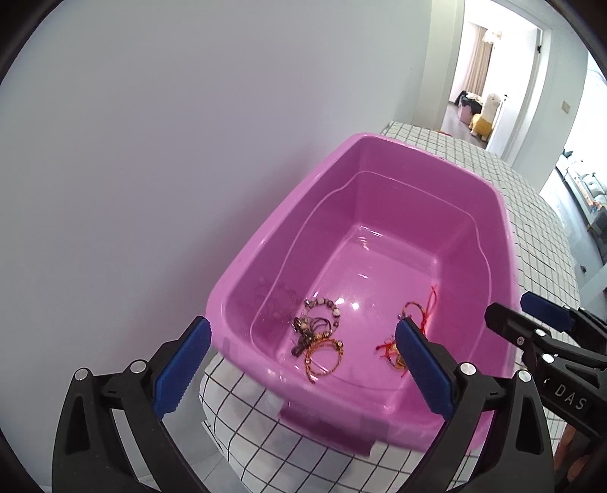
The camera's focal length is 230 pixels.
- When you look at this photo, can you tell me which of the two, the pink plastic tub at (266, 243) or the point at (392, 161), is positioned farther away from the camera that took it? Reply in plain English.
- In terms of distance to the camera, between the pink plastic tub at (266, 243) and the point at (392, 161) the larger belongs to the point at (392, 161).
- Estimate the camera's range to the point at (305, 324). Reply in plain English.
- Along the camera's viewing axis, the point at (305, 324) is 0.320 metres out.
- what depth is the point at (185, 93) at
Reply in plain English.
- The point at (185, 93) lies at roughly 0.122 metres from the camera.
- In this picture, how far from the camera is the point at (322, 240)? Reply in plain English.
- Relative to the camera, the point at (322, 240) sits at a depth of 0.324 metres.
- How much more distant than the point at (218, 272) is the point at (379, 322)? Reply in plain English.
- Compared with the point at (218, 272), the point at (379, 322) is farther from the lens by 0.065 metres.
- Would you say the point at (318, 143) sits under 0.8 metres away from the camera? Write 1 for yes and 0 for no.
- 1
